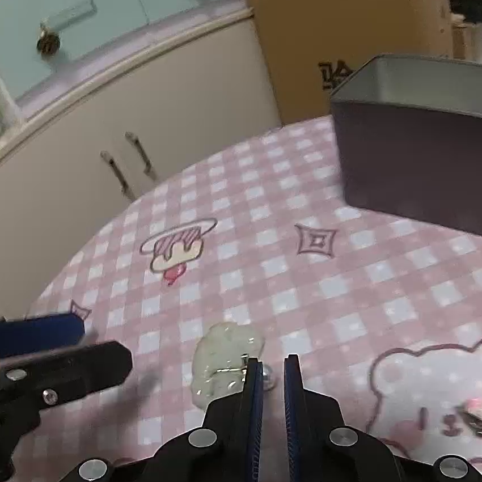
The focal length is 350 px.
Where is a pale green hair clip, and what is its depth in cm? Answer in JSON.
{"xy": [219, 369], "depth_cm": 15.3}
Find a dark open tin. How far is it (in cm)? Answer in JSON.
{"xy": [470, 181], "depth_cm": 14.4}
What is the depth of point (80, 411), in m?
0.155
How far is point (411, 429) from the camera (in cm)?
11.6
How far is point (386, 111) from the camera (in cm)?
14.2
